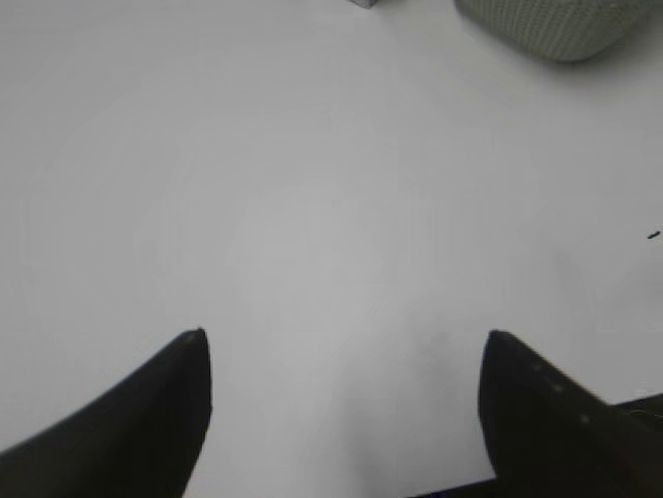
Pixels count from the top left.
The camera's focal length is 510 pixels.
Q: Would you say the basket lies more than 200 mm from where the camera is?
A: Yes.
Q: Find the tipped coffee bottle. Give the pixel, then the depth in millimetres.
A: I can't tell, because I don't see any tipped coffee bottle.
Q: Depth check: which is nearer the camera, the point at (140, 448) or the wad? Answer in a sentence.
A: This photo doesn't show any wad.
